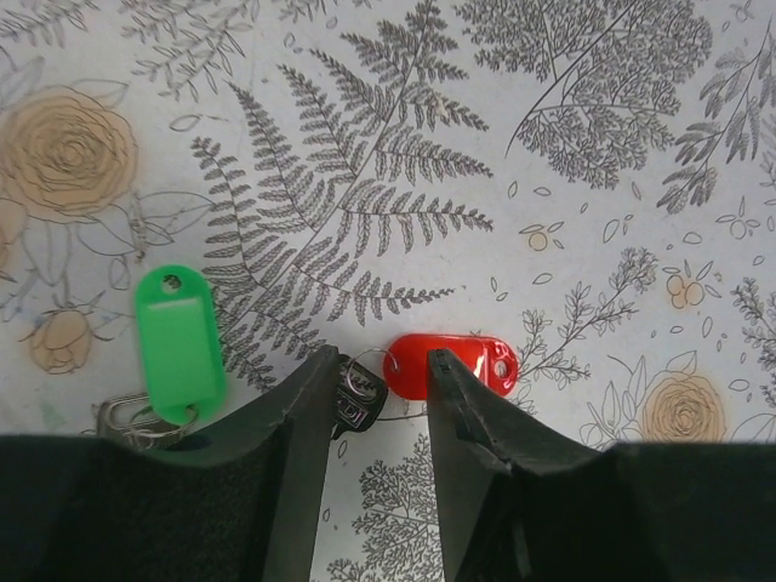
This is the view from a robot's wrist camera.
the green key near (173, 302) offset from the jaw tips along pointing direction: 1.0 centimetres
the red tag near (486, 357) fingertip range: 4.0 centimetres
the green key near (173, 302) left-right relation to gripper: left
